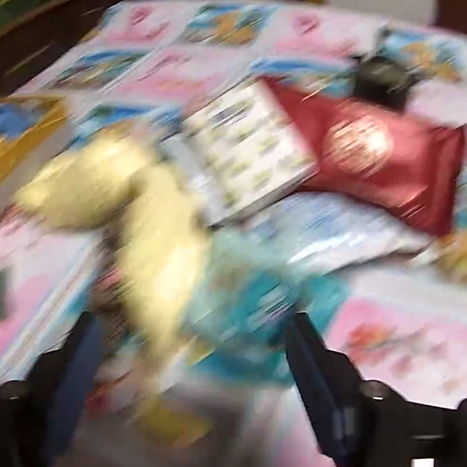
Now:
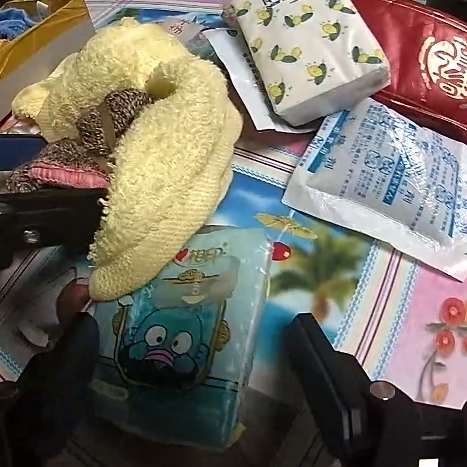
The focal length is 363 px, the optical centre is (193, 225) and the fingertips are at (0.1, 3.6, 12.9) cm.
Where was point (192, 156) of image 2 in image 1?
[169, 251]
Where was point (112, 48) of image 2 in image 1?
[99, 163]
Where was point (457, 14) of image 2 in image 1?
[368, 95]
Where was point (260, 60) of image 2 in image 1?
[214, 172]
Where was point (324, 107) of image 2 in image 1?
[265, 202]
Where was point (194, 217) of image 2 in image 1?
[178, 295]
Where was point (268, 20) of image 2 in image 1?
[218, 138]
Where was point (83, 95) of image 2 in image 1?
[77, 199]
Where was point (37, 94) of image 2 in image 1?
[37, 193]
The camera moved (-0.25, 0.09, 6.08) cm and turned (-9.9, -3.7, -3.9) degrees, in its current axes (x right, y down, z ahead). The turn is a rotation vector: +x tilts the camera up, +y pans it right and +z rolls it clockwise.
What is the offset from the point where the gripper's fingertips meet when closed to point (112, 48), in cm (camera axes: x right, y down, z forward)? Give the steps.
Match in image 1: (99, 163)
Lens distortion: too large to triangulate
Estimated depth ~ 15.4 cm
Right of the camera ~ -3.9 cm
Down from the camera ~ -8.4 cm
From the fingertips = (right, down, depth) - fingertips = (-3.9, -8.4, 15.4) - (0.1, 3.6, 12.9) = (-4.0, -12.0, 2.5) cm
Is that point where the fingertips would close? no
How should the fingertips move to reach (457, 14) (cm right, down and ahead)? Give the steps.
Match in image 1: (368, 95)
Lens distortion: too large to triangulate
Estimated depth ~ 15.4 cm
Right of the camera ~ 16.7 cm
Down from the camera ~ -13.4 cm
From the fingertips = (right, down, depth) - fingertips = (16.7, -13.4, 15.4) - (0.1, 3.6, 12.9) = (16.6, -17.0, 2.5) cm
Is that point where the fingertips would close? no
